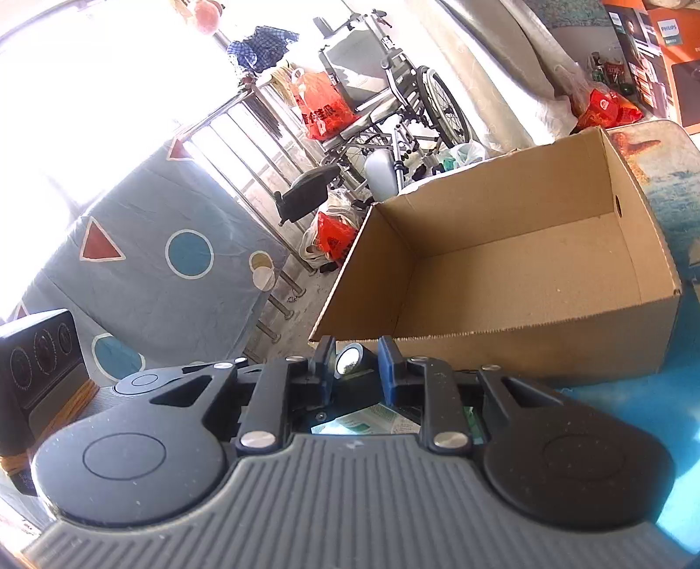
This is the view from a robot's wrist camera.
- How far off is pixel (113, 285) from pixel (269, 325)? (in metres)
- Approximately 0.796 metres.
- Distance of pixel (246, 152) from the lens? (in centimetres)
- 166.2 centimetres.
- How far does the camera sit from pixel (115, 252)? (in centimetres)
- Looks like 104.3 centimetres.
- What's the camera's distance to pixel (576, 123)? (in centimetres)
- Its depth is about 107.4 centimetres.
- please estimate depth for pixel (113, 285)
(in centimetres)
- About 101.4 centimetres.
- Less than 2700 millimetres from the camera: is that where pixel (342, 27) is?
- yes
